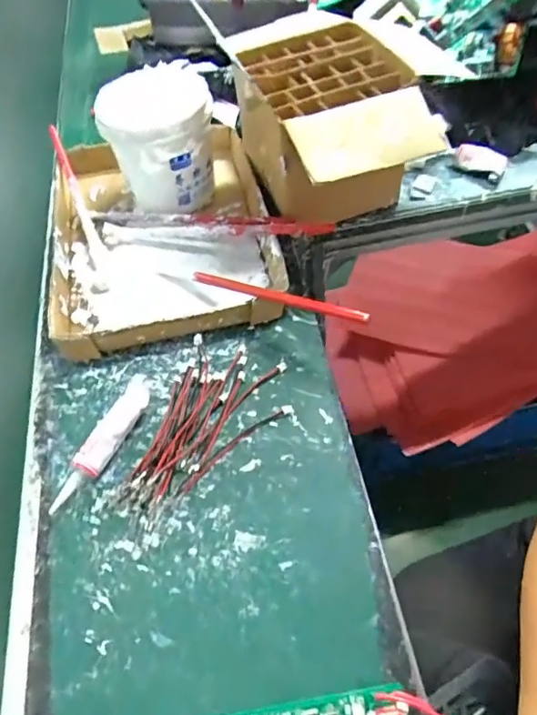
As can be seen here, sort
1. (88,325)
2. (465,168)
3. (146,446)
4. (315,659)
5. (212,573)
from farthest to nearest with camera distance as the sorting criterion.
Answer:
(465,168), (88,325), (146,446), (212,573), (315,659)

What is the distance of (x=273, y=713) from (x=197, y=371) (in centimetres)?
27.8

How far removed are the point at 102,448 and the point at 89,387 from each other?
8.0 centimetres

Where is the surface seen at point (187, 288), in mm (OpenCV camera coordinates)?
(-87, -74, 557)

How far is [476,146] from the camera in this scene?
0.60 meters

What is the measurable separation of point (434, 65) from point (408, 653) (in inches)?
24.00

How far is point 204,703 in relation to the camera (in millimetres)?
351

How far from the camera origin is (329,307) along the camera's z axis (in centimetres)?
43.5

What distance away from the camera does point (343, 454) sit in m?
0.44

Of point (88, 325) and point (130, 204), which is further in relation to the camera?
point (130, 204)

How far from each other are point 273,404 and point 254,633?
186 mm

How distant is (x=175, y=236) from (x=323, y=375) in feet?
0.80

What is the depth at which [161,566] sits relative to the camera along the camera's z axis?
1.314 ft

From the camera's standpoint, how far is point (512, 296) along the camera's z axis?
1015 mm

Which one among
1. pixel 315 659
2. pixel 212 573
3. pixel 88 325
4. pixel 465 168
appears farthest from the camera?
pixel 465 168

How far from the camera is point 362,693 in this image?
342 millimetres

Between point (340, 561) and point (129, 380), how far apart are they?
25.3 centimetres

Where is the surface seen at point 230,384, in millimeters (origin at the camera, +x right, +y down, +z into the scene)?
(-35, 25, 482)

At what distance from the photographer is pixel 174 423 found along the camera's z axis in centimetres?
46.4

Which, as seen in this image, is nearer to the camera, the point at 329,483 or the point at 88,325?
the point at 329,483

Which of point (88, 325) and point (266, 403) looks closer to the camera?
point (266, 403)

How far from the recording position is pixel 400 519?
1080 millimetres

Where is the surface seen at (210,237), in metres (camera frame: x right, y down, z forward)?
(-0.065, -0.135, 0.580)
